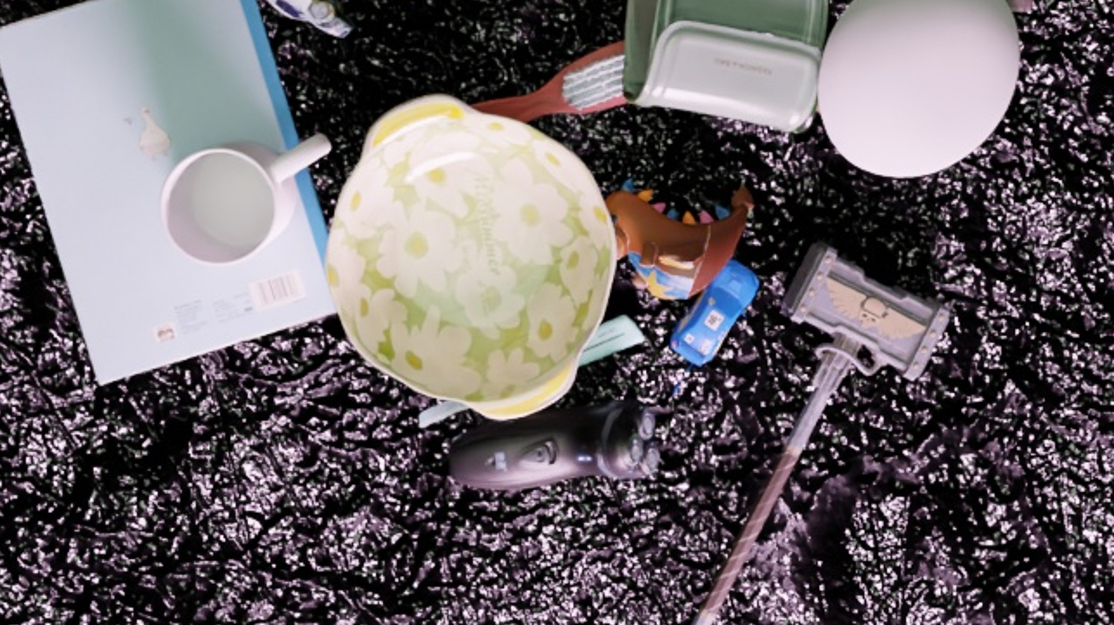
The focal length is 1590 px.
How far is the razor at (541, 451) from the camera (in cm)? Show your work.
Edges: (448, 458), (656, 439)
Actual size parallel to the image plane ≈ 14.0 cm
Size in pixels = √((656 − 448)² + (458 − 439)²) = 209 px
Distance = focal length × actual size / size in pixels = 1590 × 14.0 / 209 = 106.5 cm
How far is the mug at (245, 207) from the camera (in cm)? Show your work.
Edges: (168, 175), (329, 152)
Actual size parallel to the image plane ≈ 10.6 cm
Size in pixels = √((329 − 168)² + (175 − 152)²) = 163 px
Distance = focal length × actual size / size in pixels = 1590 × 10.6 / 163 = 103.4 cm
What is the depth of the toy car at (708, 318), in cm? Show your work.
Edges: (747, 266), (683, 359)
Actual size parallel to the image plane ≈ 7.5 cm
Size in pixels = √((747 − 683)² + (359 − 266)²) = 113 px
Distance = focal length × actual size / size in pixels = 1590 × 7.5 / 113 = 105.5 cm
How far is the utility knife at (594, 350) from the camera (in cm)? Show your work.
Edges: (423, 428), (638, 326)
Actual size parallel to the image plane ≈ 16.3 cm
Size in pixels = √((638 − 423)² + (428 − 326)²) = 238 px
Distance = focal length × actual size / size in pixels = 1590 × 16.3 / 238 = 108.9 cm
